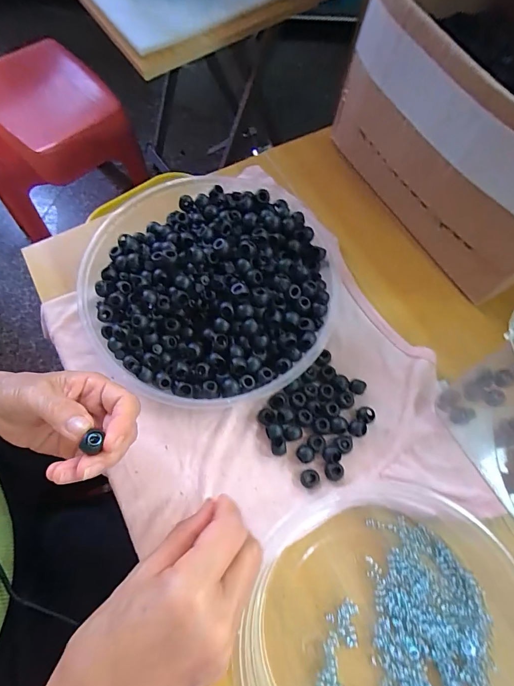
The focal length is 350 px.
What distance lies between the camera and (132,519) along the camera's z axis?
0.268 m

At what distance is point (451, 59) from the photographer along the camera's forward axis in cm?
26.9

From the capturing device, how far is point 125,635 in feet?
0.493

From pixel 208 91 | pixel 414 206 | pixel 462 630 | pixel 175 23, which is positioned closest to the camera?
pixel 462 630

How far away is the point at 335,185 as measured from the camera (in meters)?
0.443

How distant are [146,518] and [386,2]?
45.3 cm

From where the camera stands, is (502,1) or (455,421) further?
(502,1)

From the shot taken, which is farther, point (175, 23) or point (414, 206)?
point (175, 23)

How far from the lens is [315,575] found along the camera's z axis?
25.8 centimetres

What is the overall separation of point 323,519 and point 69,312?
11.97 inches

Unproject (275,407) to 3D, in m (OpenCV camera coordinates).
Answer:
(0.015, 0.060, 0.305)

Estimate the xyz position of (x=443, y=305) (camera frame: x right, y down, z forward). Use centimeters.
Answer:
(18.6, -3.2, 36.3)

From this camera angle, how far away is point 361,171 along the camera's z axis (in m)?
0.426

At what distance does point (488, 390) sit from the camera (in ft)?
1.001

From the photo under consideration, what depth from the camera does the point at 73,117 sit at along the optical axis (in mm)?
832

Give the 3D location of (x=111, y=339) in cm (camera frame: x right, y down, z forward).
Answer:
(-12.8, 0.1, 30.2)

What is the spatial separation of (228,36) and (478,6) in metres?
0.300

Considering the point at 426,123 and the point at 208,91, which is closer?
the point at 426,123

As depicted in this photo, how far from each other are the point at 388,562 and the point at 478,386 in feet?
0.539

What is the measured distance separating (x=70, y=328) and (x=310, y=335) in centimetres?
22.8

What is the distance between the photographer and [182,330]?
12.74 inches

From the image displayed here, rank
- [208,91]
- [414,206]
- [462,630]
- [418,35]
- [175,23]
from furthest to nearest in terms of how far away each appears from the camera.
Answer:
[208,91], [175,23], [414,206], [418,35], [462,630]

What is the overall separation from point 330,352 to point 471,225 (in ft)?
0.540
